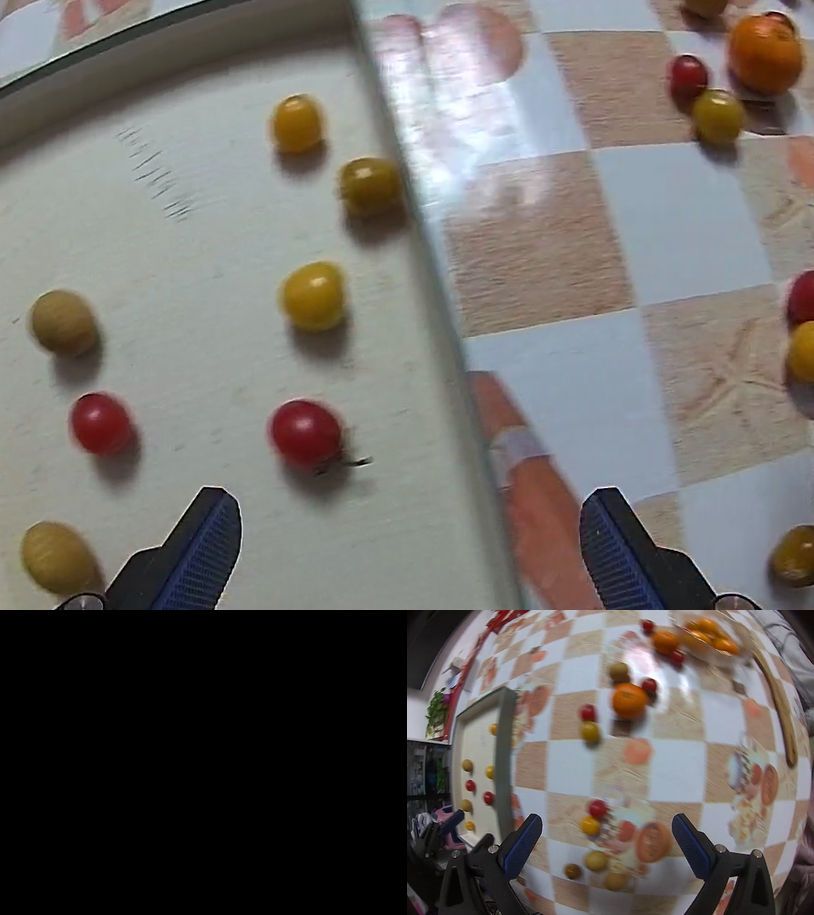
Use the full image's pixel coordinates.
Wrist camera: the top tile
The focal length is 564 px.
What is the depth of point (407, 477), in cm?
17.9
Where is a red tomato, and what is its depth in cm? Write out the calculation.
Position in the image: (304, 433)
Endpoints: (286, 401), (328, 469)
Span in pixels = sqrt((328 - 286)^2 + (469 - 401)^2) = 80 px
True span: about 2.4 cm
Distance from the camera = focal length * true span / span in pixels = 564 * 2.4 / 80 = 16.9 cm
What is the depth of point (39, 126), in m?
0.217
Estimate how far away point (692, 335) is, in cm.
18.7
